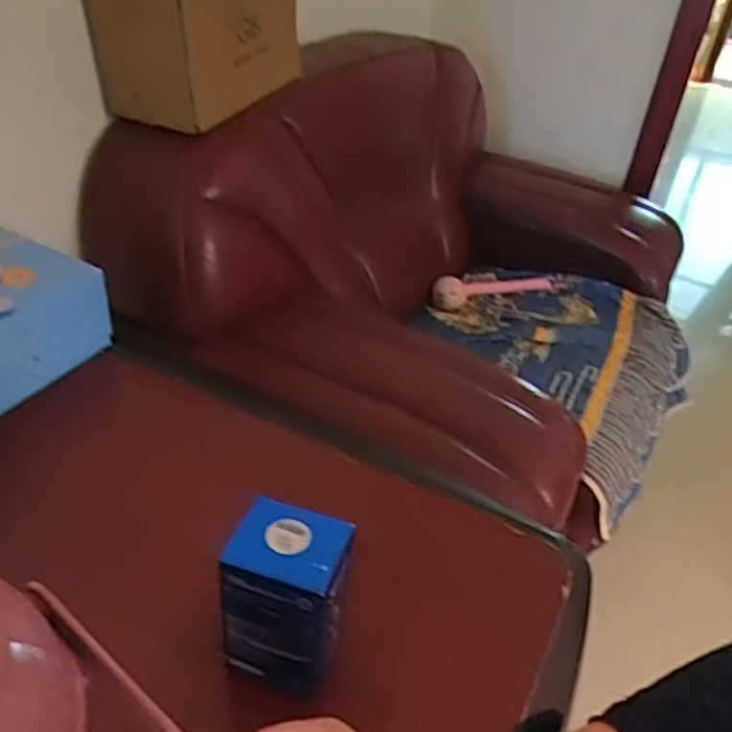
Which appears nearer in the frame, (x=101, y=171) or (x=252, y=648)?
(x=252, y=648)

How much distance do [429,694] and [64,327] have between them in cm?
57.6

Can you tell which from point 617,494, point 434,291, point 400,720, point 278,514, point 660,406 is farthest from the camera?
point 434,291

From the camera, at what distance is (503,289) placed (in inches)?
71.42

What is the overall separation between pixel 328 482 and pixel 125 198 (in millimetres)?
639

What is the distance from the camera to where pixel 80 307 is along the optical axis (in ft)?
2.824

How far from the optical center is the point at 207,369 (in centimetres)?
115.0

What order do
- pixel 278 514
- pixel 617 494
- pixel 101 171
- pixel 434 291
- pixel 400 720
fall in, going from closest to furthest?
pixel 278 514 → pixel 400 720 → pixel 101 171 → pixel 617 494 → pixel 434 291

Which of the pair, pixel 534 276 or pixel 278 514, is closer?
pixel 278 514

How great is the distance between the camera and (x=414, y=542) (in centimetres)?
74.7

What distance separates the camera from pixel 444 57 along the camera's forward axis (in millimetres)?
1803

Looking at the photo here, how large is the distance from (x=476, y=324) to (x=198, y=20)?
0.902 m

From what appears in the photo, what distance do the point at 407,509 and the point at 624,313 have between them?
111.8 cm

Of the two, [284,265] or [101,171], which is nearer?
[101,171]

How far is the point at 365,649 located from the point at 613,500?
2.435 feet

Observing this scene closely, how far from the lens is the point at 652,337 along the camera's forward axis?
1.665 metres

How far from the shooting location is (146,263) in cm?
115.0

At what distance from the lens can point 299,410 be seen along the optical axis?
44.80 inches

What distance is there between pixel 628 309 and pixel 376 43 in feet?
2.719

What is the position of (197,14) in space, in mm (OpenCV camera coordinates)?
(-251, -524, 1075)

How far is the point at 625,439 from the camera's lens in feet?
4.609

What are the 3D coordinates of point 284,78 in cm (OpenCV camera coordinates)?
(-15.2, -53.3, 133.2)

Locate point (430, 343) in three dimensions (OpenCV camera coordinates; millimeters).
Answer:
(116, -41, 1296)
